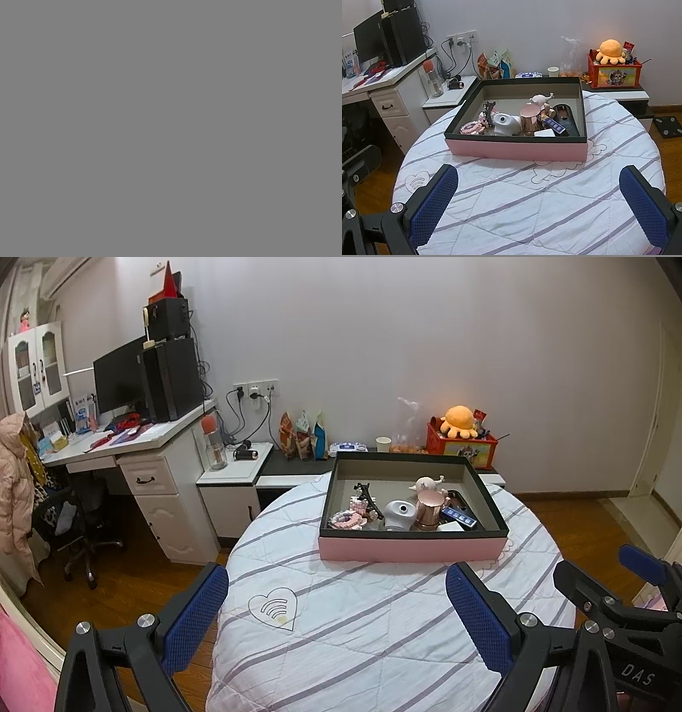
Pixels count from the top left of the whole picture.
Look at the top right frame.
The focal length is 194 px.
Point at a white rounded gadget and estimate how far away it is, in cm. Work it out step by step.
Location: (507, 124)
Opposite edges: (494, 124), (519, 124)
Size in the image = 519 - 494 = 25 px
Physical size ~ 5.3 cm
Depth = focal length * physical size / size in the image = 194 * 5.3 / 25 = 41.1 cm
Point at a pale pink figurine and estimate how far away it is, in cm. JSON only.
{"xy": [541, 100], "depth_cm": 46.4}
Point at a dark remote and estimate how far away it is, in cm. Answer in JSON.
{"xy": [566, 118], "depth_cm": 43.1}
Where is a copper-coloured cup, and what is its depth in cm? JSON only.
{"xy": [530, 120], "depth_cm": 39.3}
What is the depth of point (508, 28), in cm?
123.0
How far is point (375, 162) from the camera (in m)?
0.11
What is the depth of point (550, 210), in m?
0.27
